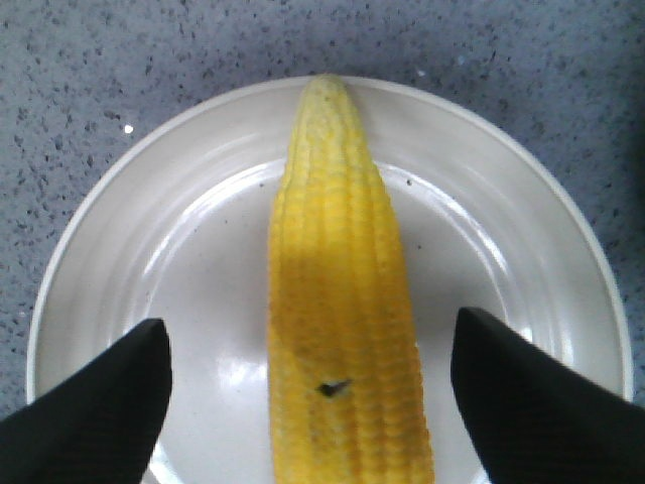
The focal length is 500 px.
Question: Could you work out the distance between the surface at 452,128 and the surface at 208,427?
A) 21 mm
B) 75 mm
C) 143 mm
D) 40 mm
Answer: C) 143 mm

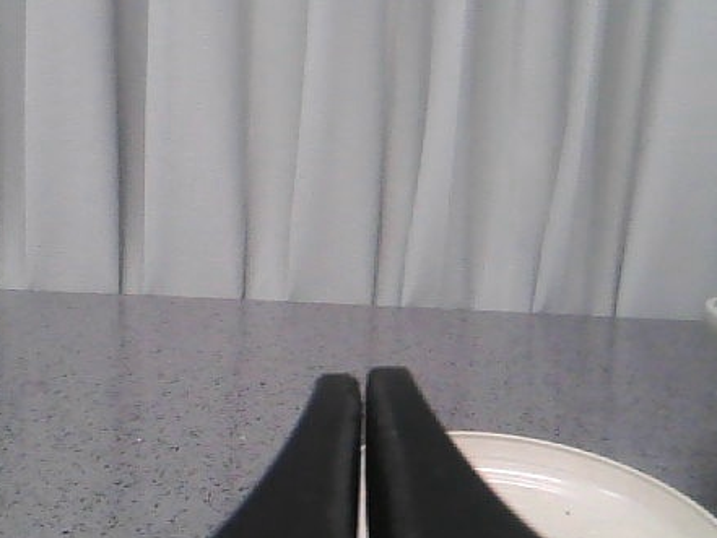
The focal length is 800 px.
Question: Could you work out the distance between the surface at 470,130 and the surface at 23,428?
A) 251 mm
B) 468 mm
C) 872 mm
D) 1628 mm
Answer: B) 468 mm

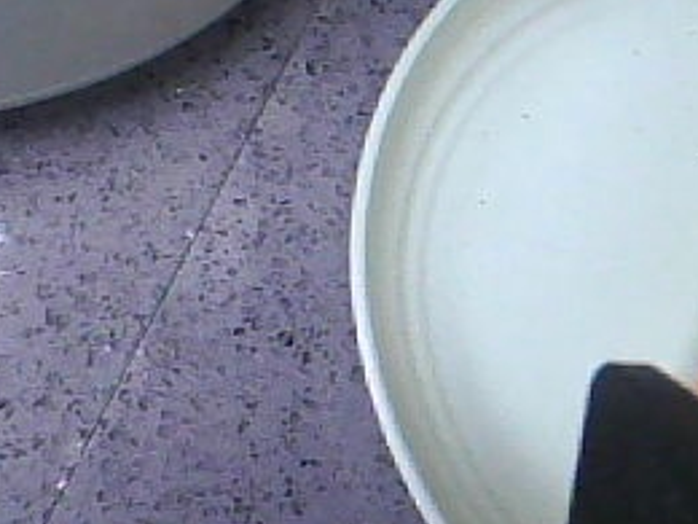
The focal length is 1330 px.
Question: Could you work out the distance between the surface at 441,286 and the surface at 312,119?
A) 51 mm
B) 13 mm
C) 32 mm
D) 20 mm
Answer: A) 51 mm

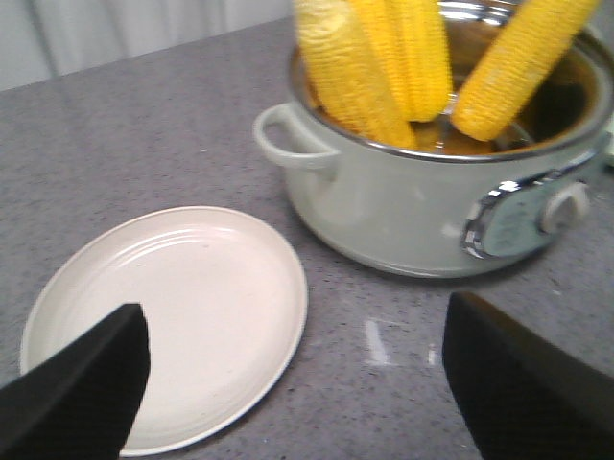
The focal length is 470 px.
Question: Could you work out the distance between the surface at 543,315 and the surface at 130,402?
A) 590 mm
B) 336 mm
Answer: B) 336 mm

